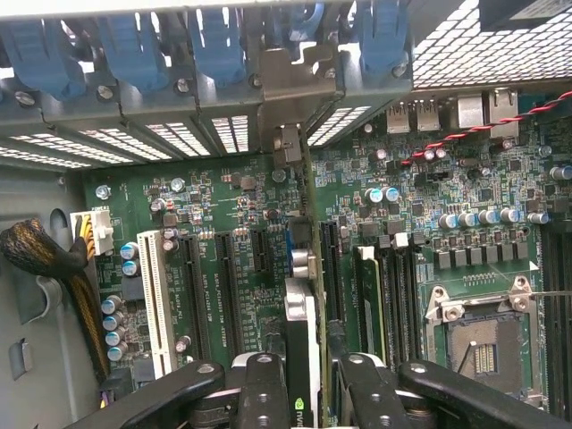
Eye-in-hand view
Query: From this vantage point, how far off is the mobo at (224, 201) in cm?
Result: 20.7
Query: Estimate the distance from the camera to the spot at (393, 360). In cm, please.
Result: 21.8
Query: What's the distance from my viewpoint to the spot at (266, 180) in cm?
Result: 20.9
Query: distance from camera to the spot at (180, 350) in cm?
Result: 19.9
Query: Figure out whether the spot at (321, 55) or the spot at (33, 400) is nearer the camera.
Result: spot at (321, 55)
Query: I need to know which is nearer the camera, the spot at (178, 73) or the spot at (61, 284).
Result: spot at (178, 73)
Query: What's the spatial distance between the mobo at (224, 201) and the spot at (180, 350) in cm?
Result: 8.9
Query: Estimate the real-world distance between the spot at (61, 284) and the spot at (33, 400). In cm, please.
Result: 5.3
